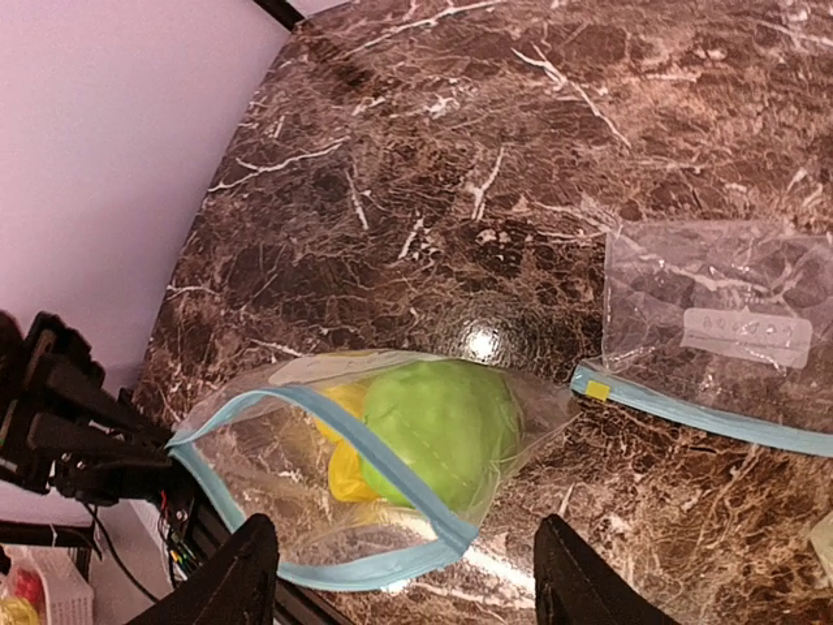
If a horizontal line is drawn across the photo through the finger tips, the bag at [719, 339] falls above it.
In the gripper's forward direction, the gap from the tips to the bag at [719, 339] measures 130 mm.
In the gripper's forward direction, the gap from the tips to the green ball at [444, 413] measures 80 mm.
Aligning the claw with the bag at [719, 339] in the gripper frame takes 186 mm right and 21 mm down.
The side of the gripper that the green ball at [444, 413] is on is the right.
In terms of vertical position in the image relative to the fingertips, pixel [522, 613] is further down.
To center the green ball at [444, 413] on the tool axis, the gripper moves 15 mm right and 25 mm down.
